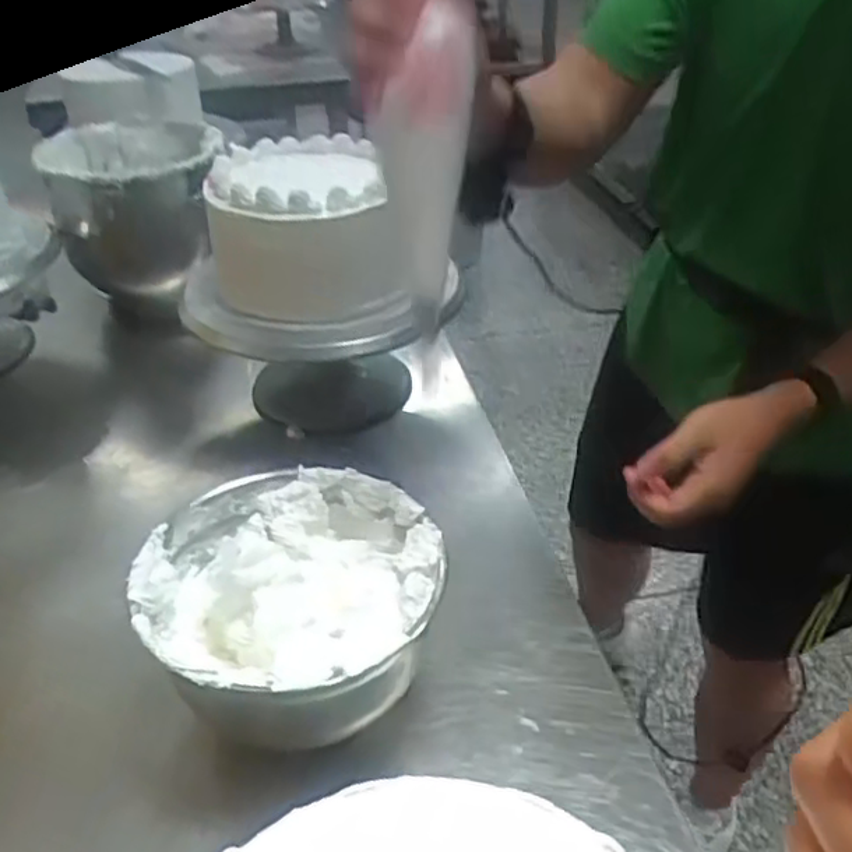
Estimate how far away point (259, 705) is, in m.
0.556
